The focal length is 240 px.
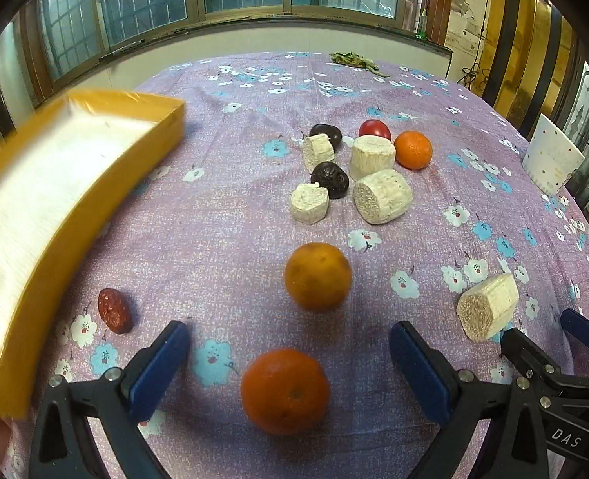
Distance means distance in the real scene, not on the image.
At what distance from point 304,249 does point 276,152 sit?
11.8 cm

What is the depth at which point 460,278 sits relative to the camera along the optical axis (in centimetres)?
12.6

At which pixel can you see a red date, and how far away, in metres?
(114, 310), 0.096 metres

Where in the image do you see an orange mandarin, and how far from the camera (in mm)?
(285, 391), 69 mm

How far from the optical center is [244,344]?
10.4 centimetres

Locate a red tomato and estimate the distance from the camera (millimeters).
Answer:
(375, 130), 182 millimeters

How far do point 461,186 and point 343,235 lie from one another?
0.141m

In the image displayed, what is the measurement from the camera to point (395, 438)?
0.245 feet

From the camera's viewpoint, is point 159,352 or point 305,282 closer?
point 159,352

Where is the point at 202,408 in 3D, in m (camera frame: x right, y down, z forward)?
(-0.041, 0.075, 0.083)

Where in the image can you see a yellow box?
[69,202]

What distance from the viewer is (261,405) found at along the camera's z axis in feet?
0.219

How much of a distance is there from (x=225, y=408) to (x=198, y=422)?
1.6cm

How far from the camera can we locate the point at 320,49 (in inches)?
36.27

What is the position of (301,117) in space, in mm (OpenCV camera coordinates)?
(8, -129, 232)

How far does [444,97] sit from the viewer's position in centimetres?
36.5

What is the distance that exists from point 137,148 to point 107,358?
0.146 meters

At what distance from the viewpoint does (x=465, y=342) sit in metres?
0.101

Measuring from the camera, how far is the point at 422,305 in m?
0.116

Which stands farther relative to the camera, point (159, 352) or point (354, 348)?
point (354, 348)

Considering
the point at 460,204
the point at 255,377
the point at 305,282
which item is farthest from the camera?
the point at 460,204
